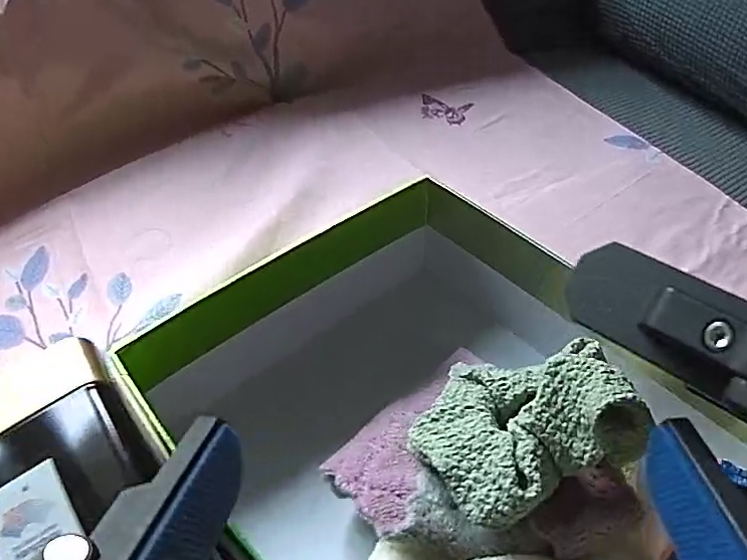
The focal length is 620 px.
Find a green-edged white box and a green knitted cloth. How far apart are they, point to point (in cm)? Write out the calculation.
Green-edged white box: pixel (345, 320), depth ≈ 35.3 cm
Green knitted cloth: pixel (501, 433), depth ≈ 21.3 cm
Difference across the image ≈ 8.3 cm
Depth difference = 35.3 − 21.3 = 14.0 cm
Straight-line distance = √(difference across the image² + depth difference²) = √(8.3² + 14.0²) = 16.3 cm
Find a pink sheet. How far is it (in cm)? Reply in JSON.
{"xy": [54, 21], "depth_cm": 41.6}
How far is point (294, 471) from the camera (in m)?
0.283
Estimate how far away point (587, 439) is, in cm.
20.2
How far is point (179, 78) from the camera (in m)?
0.486
